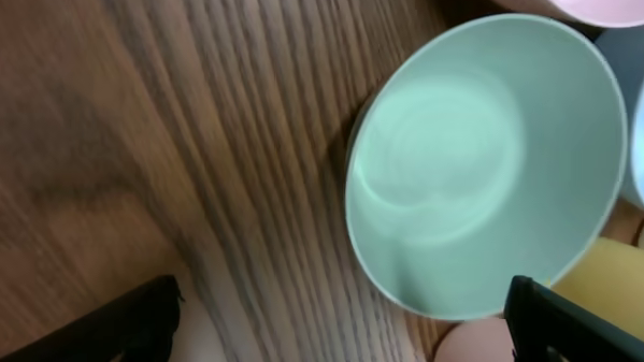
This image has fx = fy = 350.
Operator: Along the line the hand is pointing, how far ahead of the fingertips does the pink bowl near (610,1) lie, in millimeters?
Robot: approximately 90 mm
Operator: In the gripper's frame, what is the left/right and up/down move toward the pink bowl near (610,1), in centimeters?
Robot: 11.1 cm to the right and 7.2 cm up
